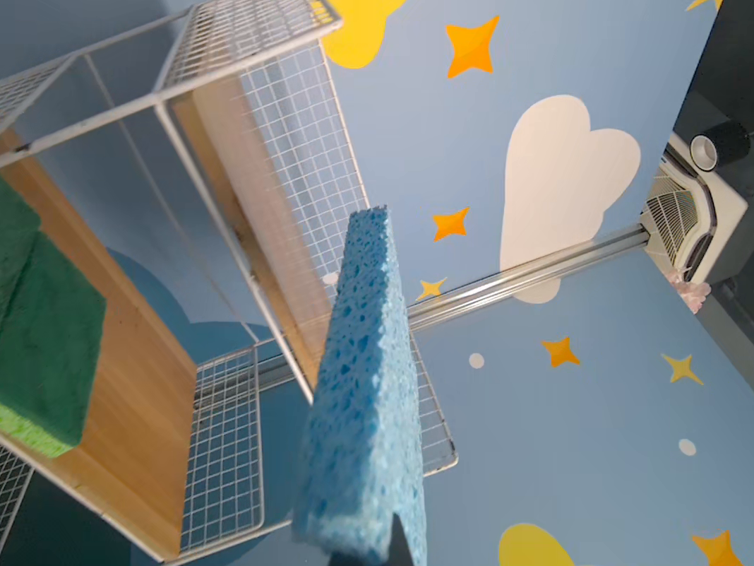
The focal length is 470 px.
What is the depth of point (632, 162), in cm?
70.5
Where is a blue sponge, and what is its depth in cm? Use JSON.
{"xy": [359, 444], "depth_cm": 8.1}
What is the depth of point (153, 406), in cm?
40.5
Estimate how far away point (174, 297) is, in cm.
65.3
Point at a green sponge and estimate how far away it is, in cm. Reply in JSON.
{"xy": [30, 391], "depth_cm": 25.8}
